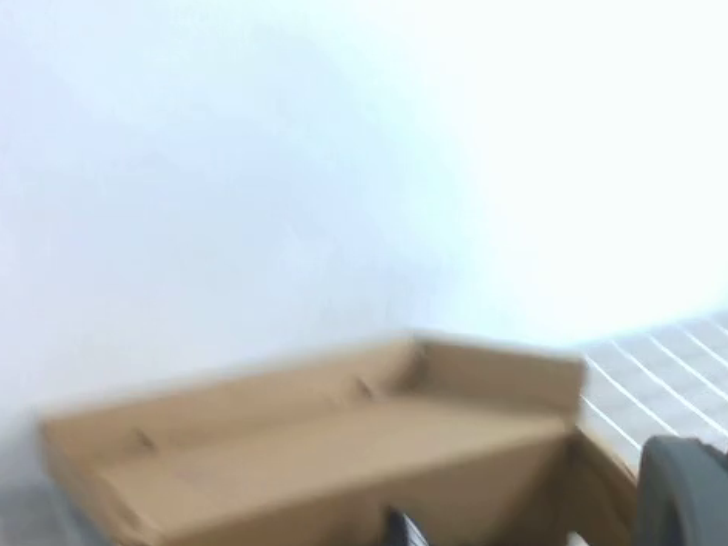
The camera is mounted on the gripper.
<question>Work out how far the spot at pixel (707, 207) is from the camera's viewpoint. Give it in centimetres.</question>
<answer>93.3 centimetres.</answer>
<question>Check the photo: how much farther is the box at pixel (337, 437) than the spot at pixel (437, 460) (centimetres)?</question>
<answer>9.0 centimetres.</answer>
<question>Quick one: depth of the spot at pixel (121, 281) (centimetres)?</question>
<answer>64.5 centimetres.</answer>
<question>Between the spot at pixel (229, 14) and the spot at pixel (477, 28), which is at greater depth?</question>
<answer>The spot at pixel (477, 28).</answer>
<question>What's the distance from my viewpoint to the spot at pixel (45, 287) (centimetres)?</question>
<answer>61.9 centimetres.</answer>
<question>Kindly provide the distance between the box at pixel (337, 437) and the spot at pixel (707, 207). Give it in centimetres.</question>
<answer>47.2 centimetres.</answer>
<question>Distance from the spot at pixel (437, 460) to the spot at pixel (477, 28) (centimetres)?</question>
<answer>31.8 centimetres.</answer>
